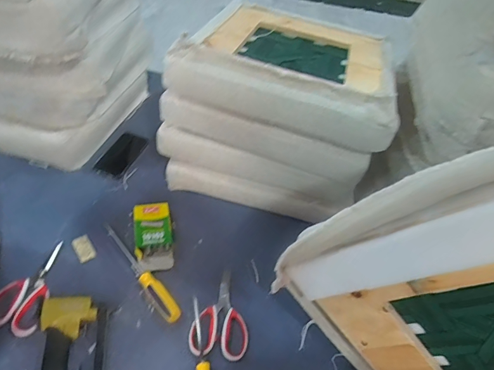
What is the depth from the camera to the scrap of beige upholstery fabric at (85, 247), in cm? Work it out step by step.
Opposite edges: (78, 237), (89, 260)
Real size parallel to the image plane ≈ 5.7 cm
Apparent size = sqrt((89 - 78)^2 + (260 - 237)^2) = 25 px
Focal length ≈ 380 px
Depth = focal length * real size / apparent size = 380 * 5.7 / 25 = 86.6 cm
